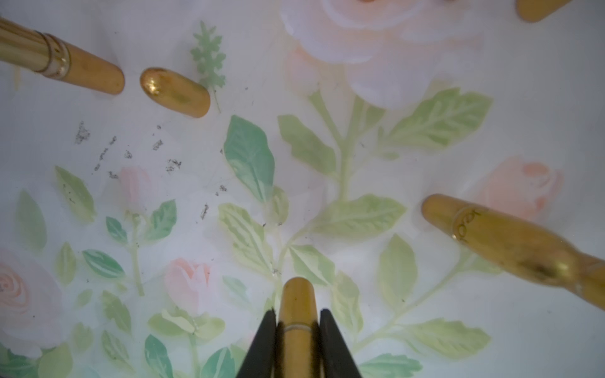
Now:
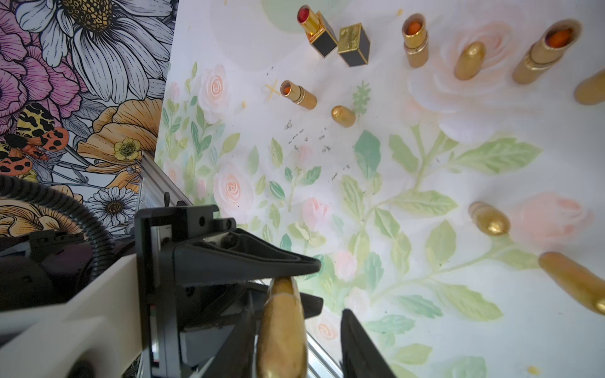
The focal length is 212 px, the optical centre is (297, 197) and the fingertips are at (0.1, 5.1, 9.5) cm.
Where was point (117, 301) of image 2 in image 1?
out of view
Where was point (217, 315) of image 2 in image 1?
out of view
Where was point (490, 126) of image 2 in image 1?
[422, 75]
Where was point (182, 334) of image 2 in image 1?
out of view
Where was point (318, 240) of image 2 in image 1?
[212, 327]
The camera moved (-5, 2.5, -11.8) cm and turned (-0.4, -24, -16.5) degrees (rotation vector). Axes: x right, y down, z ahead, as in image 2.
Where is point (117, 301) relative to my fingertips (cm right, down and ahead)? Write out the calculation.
Match in image 1: out of view, so can't triangulate
Estimated depth ≈ 10.1 cm
Right of the camera ≈ -8.6 cm
Down from the camera ≈ 4.6 cm
From the fingertips = (right, down, depth) − fingertips = (-8.6, 4.6, 10.1) − (0.1, 5.1, 9.5) = (-8.7, -0.5, 0.6) cm
Between the fingers? no
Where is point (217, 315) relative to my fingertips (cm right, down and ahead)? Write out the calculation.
Match in image 1: out of view, so can't triangulate
Estimated depth ≈ 12.6 cm
Right of the camera ≈ -4.7 cm
Down from the camera ≈ 6.5 cm
From the fingertips = (right, down, depth) − fingertips = (-4.7, 6.5, 12.6) − (0.1, 5.1, 9.5) = (-4.8, 1.4, 3.1) cm
Between the fingers? no
